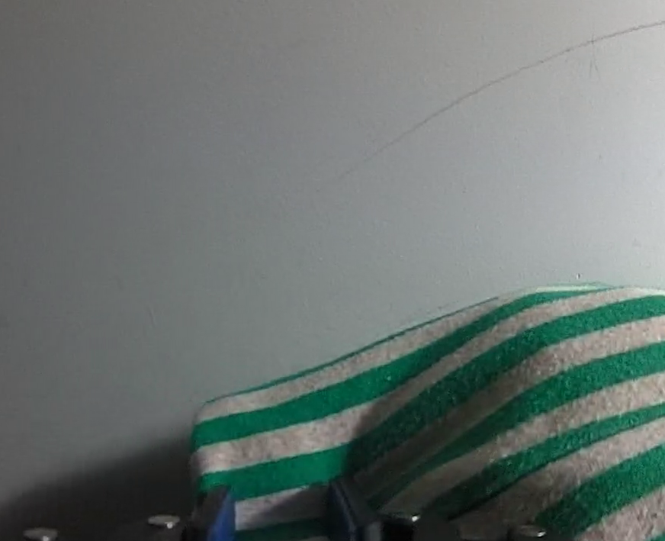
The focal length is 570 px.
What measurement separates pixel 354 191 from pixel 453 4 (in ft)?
0.211

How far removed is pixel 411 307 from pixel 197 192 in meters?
0.078

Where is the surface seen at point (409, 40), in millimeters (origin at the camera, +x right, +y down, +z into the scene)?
(23, -66, 152)

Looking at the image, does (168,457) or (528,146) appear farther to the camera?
(168,457)

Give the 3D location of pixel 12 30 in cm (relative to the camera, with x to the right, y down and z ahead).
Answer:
(-9.1, -7.6, 13.9)

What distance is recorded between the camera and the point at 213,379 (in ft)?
0.635

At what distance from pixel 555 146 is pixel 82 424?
195 mm

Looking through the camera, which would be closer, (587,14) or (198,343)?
(587,14)

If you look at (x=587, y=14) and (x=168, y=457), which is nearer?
(x=587, y=14)

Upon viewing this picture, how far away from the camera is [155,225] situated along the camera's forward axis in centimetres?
17.0

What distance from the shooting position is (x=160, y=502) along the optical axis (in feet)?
0.700

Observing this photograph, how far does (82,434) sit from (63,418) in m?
0.010

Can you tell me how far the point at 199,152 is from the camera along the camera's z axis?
0.162 meters

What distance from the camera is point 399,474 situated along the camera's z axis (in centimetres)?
14.0

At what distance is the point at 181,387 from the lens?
194mm

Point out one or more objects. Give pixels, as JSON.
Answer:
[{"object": "folded green-and-beige striped garment", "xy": [572, 433]}]

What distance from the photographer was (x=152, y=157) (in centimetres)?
16.1

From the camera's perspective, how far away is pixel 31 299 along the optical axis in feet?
0.578
